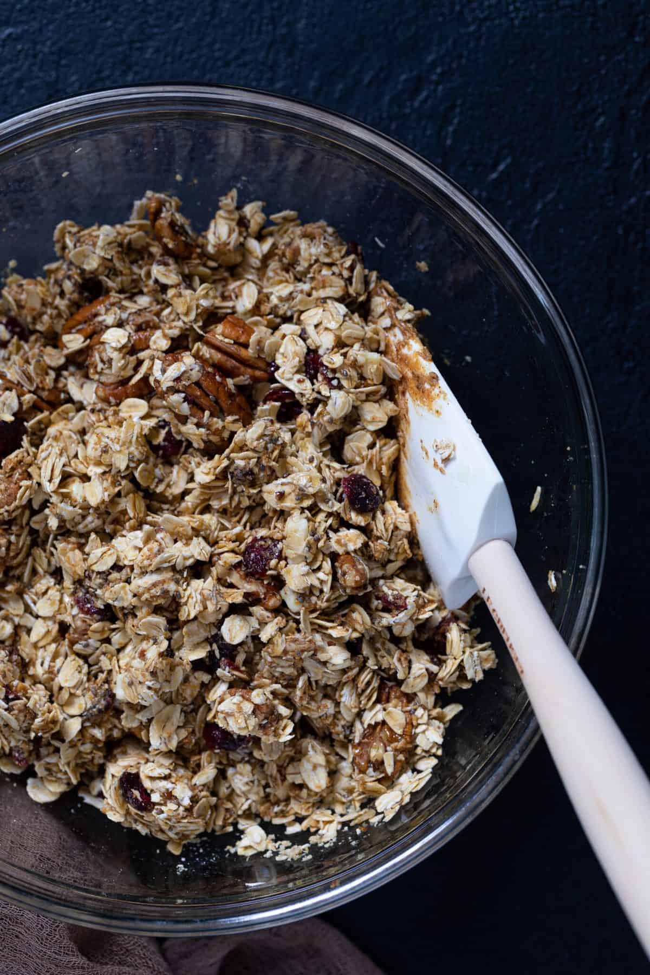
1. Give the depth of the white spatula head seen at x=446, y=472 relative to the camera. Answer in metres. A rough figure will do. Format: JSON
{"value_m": 0.38}
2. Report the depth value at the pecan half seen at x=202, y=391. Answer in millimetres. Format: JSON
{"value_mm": 388}
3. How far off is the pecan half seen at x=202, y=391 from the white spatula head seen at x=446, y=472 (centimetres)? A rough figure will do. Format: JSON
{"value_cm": 8}
